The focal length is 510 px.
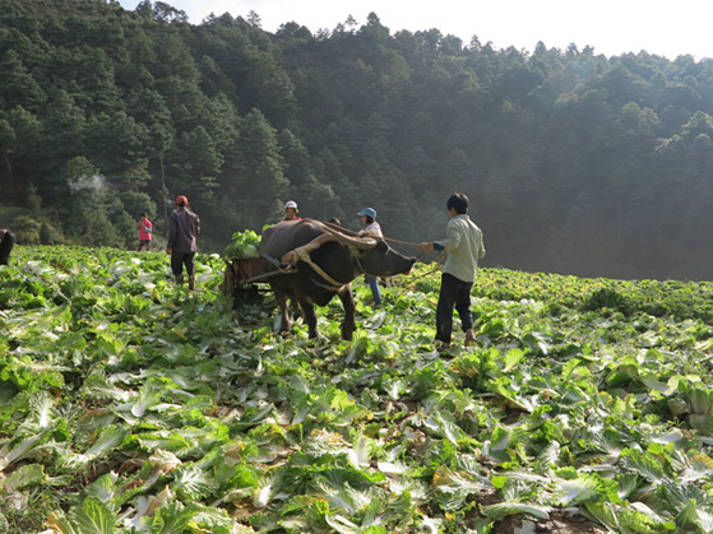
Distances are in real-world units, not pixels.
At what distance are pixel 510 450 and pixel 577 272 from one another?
58.8 meters

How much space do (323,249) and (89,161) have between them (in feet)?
164

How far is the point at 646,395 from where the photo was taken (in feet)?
17.5

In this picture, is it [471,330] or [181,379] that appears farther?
[471,330]

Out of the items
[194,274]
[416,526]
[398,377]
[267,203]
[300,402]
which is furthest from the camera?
[267,203]

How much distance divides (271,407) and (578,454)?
2.72 metres

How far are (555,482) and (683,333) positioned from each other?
6.42 m

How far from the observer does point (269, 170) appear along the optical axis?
206 ft

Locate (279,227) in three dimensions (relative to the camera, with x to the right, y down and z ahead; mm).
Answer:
(-1269, -656, 8499)

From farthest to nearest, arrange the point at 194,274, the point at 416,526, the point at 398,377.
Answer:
the point at 194,274 > the point at 398,377 > the point at 416,526

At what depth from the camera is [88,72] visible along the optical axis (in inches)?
2317

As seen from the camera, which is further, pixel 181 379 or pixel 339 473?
pixel 181 379

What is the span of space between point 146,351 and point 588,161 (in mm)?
74567

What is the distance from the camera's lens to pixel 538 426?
451 cm

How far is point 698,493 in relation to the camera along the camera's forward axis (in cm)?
336

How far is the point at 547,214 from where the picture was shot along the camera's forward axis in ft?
225

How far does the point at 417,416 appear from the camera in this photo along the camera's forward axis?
191 inches

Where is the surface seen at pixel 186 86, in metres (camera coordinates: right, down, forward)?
(-21.22, -22.67, 64.24)

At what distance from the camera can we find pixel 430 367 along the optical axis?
600 cm

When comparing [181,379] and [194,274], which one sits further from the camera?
[194,274]

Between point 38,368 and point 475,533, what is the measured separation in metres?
4.21

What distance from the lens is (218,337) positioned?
23.9ft

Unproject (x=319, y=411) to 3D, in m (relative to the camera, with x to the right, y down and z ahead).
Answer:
(-0.34, 1.32, 4.70)
